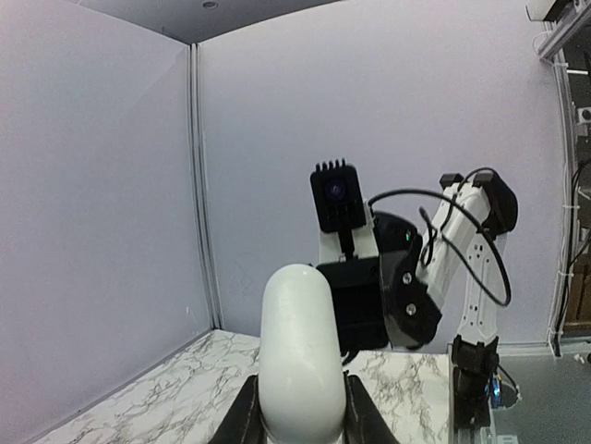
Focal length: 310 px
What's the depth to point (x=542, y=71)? around 516 mm
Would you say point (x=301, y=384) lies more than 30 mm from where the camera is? yes
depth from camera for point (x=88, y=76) around 569 mm
